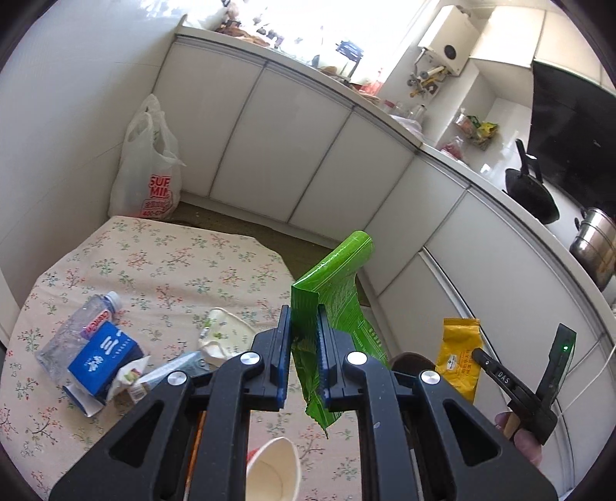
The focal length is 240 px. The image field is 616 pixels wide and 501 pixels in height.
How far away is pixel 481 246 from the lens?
2.087 ft

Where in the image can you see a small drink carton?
(156,375)

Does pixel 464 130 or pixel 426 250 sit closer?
pixel 426 250

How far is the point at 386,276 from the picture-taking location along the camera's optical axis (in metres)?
1.028

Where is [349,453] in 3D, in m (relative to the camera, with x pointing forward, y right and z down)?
(0.289, 0.077, 0.332)

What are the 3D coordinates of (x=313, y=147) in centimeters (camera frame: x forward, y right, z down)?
(93.5, 4.4, -45.7)

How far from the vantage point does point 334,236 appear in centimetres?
127.0

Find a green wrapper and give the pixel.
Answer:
(339, 305)

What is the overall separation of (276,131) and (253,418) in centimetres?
93.7

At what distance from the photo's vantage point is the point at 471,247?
2.198ft

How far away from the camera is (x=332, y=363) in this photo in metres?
0.076

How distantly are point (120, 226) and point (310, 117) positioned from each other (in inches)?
30.97

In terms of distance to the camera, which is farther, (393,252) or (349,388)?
(393,252)

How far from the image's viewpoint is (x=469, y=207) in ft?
2.312

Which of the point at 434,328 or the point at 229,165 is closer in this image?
the point at 434,328

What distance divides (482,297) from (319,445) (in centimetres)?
64.4

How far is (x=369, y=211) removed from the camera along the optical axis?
3.920ft

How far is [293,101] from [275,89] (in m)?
0.091

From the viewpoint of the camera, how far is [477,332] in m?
0.258
